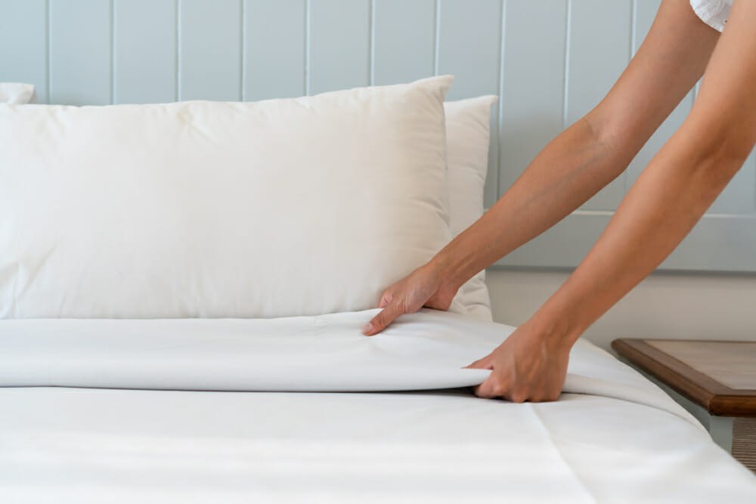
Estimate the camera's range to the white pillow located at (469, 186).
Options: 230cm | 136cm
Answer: 136cm
